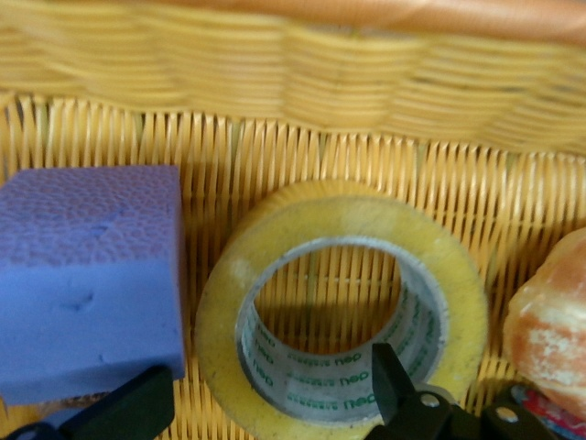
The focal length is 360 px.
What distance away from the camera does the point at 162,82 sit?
129mm

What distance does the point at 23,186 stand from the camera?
0.125 meters

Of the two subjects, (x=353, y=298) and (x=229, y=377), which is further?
(x=353, y=298)

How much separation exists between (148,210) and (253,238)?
35 millimetres

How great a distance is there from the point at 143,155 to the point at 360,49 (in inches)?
4.11

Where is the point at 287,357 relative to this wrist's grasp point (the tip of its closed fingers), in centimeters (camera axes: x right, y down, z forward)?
(0.7, 0.8, 1.2)

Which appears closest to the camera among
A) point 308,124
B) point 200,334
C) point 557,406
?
point 200,334

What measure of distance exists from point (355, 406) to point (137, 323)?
101mm

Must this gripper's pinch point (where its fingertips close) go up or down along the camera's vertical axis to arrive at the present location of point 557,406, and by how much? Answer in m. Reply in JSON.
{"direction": "down", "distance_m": 0.032}

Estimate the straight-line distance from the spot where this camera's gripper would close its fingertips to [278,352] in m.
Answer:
0.012

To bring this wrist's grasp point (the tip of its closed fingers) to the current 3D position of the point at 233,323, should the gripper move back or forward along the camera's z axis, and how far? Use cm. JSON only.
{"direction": "back", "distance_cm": 3.4}

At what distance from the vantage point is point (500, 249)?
0.177 meters

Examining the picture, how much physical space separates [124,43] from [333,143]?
9.0cm

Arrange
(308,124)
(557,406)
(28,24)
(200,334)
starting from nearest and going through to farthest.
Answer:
(28,24) → (200,334) → (308,124) → (557,406)

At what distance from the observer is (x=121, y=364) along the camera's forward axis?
0.115 meters

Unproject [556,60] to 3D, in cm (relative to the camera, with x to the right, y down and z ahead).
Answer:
(7.8, -4.8, 10.5)

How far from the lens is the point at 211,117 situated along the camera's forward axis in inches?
6.12

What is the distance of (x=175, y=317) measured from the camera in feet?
0.377

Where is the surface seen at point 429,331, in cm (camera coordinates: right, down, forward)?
(5.6, 4.6, 14.7)

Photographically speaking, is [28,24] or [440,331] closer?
[28,24]

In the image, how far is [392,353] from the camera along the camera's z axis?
0.140 meters

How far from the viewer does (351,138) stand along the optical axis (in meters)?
0.162

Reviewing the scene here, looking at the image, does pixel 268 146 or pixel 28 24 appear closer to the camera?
pixel 28 24

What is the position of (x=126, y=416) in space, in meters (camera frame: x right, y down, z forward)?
(-0.054, 0.062, 0.112)

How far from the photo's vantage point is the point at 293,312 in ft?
0.590

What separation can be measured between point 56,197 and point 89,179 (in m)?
0.022
